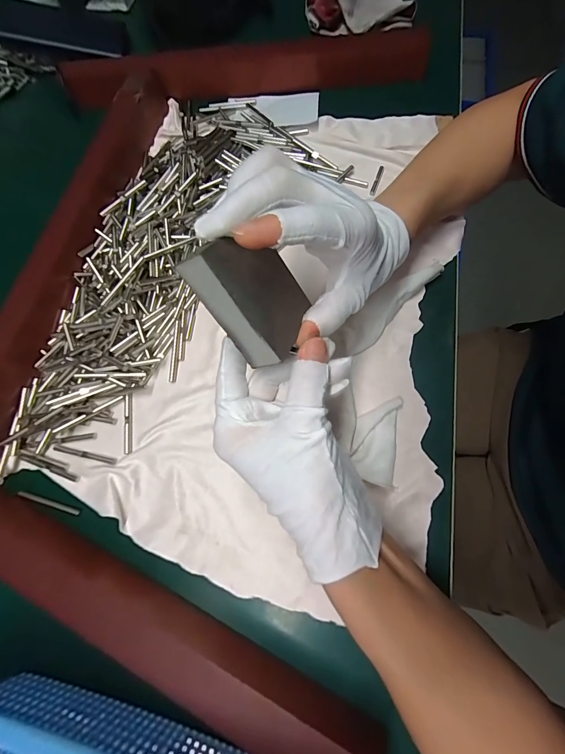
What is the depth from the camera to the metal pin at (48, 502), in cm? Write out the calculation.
Opposite edges: (16, 492), (79, 513)
True size across the line of sight: about 5.2 cm
Size in the image = sqrt((79 - 16)^2 + (513 - 492)^2) = 66 px
Focal length: about 340 px
Distance from the camera = focal length * true size / size in the image = 340 * 5.2 / 66 = 26.8 cm
